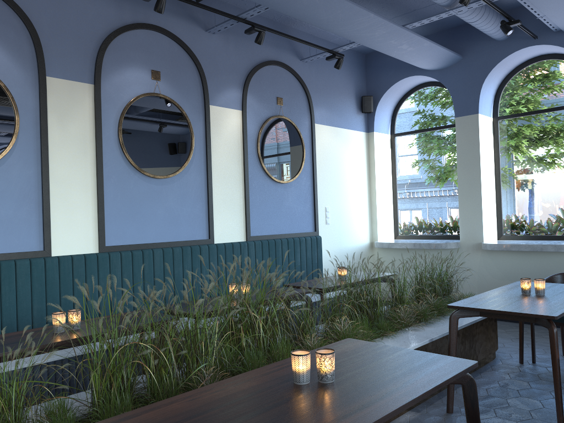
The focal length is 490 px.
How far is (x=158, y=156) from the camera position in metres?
4.89

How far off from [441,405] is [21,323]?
3289mm

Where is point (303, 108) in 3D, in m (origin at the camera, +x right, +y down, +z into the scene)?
(0.28, -1.37, 6.51)

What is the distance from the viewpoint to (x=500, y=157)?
668 cm

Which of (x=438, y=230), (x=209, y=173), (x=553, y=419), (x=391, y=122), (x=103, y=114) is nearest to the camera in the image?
(x=553, y=419)

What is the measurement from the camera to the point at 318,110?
6.73 meters

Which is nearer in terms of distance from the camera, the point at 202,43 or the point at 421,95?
the point at 202,43

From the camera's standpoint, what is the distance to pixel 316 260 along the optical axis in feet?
21.2

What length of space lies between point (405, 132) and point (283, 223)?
2.80 meters

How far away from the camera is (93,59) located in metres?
4.45

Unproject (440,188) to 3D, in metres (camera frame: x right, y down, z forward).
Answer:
(2.37, -0.34, 7.29)

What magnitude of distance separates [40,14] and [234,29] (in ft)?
7.21

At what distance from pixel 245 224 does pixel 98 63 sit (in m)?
2.32

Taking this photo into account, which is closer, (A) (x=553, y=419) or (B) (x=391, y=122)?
(A) (x=553, y=419)

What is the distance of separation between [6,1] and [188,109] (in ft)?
6.10

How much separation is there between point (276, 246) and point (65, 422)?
4.06m

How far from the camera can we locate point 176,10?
16.8 feet

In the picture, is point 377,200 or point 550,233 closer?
point 550,233

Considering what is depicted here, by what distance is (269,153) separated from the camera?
6.01 m

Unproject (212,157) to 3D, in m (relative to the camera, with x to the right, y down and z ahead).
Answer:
(-0.76, -0.60, 5.39)

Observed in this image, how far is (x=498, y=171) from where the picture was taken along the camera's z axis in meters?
6.68

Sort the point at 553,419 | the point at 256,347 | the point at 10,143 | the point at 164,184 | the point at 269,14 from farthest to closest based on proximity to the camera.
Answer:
the point at 269,14 > the point at 164,184 > the point at 10,143 > the point at 553,419 > the point at 256,347

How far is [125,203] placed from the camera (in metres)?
4.63
